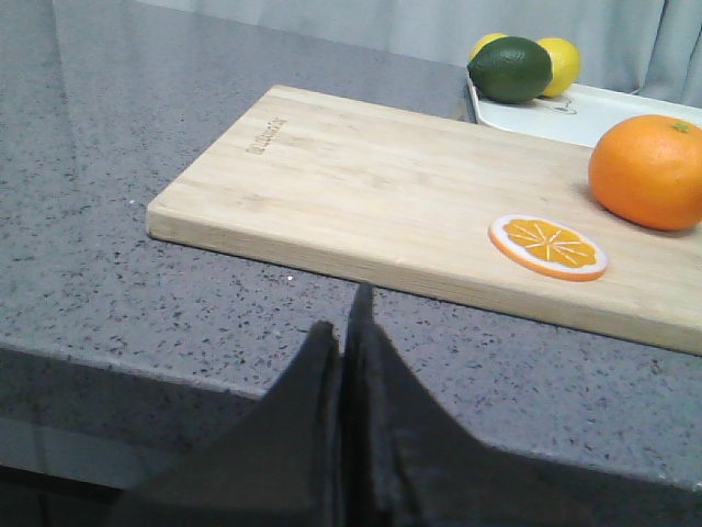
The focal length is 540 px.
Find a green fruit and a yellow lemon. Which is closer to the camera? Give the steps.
Green fruit: at (510, 70), depth ≈ 55.2 cm
Yellow lemon: at (564, 54), depth ≈ 61.0 cm
Depths: 55.2 < 61.0
Closer to the camera: green fruit
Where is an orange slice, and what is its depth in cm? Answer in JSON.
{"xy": [540, 244], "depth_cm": 27.2}
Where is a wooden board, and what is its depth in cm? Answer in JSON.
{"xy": [320, 183], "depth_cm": 30.2}
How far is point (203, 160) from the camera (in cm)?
30.1
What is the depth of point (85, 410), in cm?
19.3
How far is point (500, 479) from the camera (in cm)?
6.5
